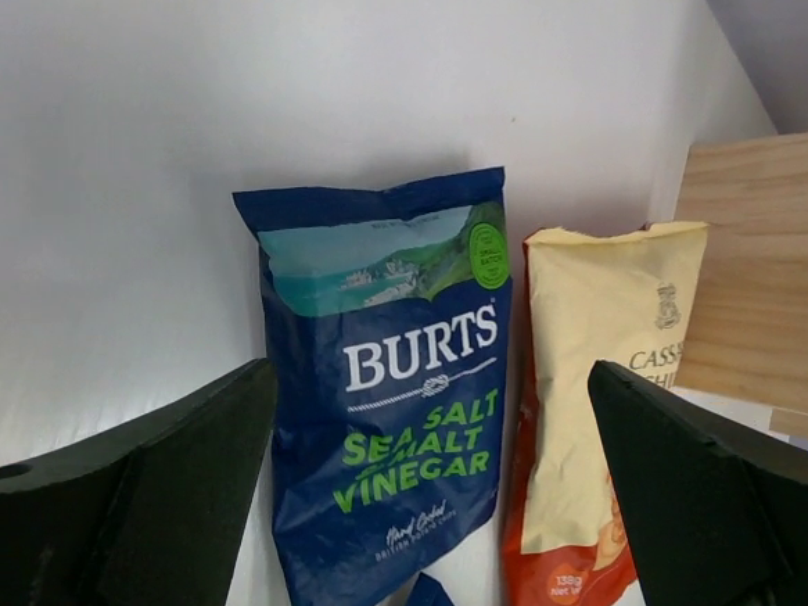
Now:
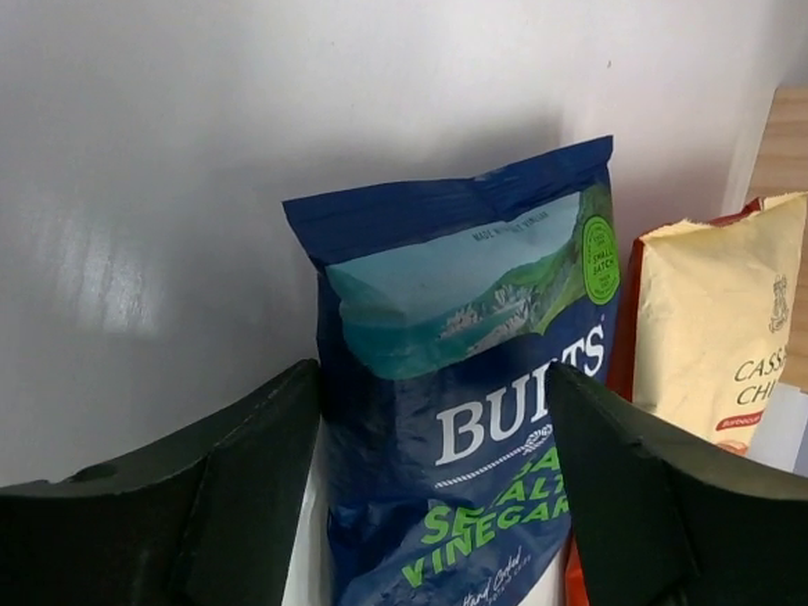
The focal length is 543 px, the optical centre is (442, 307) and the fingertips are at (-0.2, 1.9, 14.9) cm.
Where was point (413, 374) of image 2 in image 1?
[322, 313]
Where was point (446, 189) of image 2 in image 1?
[358, 196]
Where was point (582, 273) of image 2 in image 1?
[469, 262]
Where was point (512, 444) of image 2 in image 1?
[410, 385]
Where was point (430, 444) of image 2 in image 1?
[340, 372]
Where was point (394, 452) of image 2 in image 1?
[313, 377]
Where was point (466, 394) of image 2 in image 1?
[366, 335]
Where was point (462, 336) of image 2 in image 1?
[359, 290]
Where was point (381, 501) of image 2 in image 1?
[311, 426]
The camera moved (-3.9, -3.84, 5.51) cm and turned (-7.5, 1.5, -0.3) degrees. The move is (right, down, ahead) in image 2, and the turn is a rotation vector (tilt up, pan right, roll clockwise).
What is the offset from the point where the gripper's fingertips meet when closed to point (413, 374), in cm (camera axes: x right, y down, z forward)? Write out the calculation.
In image 1: (322, 313)
Lens distortion: small
Corrected for the turn = (322, 313) rotated by (7.5, -1.5, 0.3) degrees = (306, 241)
Disparity in y = 241 − 374 = -133 px
Pixels from centre = 241 − 307 = -66 px
Depth = (focal length × move down − pixels from centre × move ahead) / disparity = (543 × (-3.84) − (-66) × 5.51) / (-133) = (-2085.12 − (-363.66)) / (-133) = -1721.46 / (-133) = 12.9 cm
Right of the camera = (x − centre x) × depth / focal length = (413 − 442) × 12.9 / 543 = -0.7 cm
Down from the camera = (y − centre y) × depth / focal length = (374 − 307) × 12.9 / 543 = 1.6 cm
Offset = (right, down, depth) − fingertips = (-0.7, 1.6, 12.9) − (-0.2, 1.9, 14.9) = (-0.5, -0.3, -2.0) cm
Would the fingertips close on that exact spot? maybe
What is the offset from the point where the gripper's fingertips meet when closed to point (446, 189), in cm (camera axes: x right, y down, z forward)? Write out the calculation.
In image 1: (358, 196)
Lens distortion: small
Corrected for the turn = (358, 196) rotated by (7.5, -1.5, 0.3) degrees = (341, 118)
Disparity in x = 341 − 446 = -105 px
Pixels from centre = 341 − 442 = -101 px
Depth = (focal length × move right − pixels from centre × move ahead) / disparity = (543 × (-3.9) − (-101) × 5.51) / (-105) = (-2117.7 − (-556.51)) / (-105) = -1561.19 / (-105) = 14.9 cm
Right of the camera = (x − centre x) × depth / focal length = (446 − 442) × 14.9 / 543 = 0.1 cm
Down from the camera = (y − centre y) × depth / focal length = (189 − 307) × 14.9 / 543 = -3.2 cm
Offset = (right, down, depth) − fingertips = (0.1, -3.2, 14.9) − (-0.2, 1.9, 14.9) = (0.3, -5.1, 0.0) cm
Would the fingertips close on that exact spot? no
